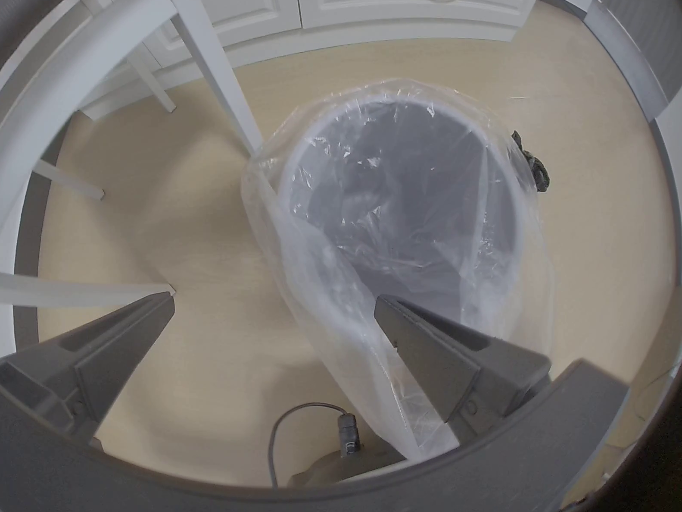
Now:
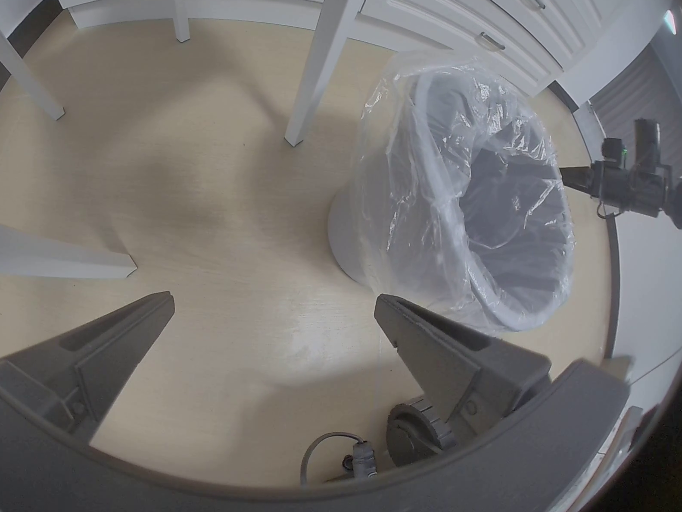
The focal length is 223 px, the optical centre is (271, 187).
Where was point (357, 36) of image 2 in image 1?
[313, 46]
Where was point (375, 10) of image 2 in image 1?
[315, 19]
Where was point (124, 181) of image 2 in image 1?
[156, 234]
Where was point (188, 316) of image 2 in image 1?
[214, 319]
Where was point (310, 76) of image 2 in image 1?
[242, 132]
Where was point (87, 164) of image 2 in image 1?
[130, 227]
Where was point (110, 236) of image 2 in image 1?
[155, 274]
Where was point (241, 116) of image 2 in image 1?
[226, 162]
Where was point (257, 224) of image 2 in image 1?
[250, 244]
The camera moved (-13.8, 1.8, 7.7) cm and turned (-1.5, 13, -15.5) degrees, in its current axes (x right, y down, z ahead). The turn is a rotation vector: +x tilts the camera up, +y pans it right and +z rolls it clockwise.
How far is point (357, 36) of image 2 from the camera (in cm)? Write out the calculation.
Match in image 1: (313, 46)
Lens distortion: too large to triangulate
Depth by eye ≈ 50.9 cm
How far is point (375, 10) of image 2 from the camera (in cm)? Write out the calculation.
Match in image 1: (315, 19)
Lens distortion: too large to triangulate
Depth by eye ≈ 42.1 cm
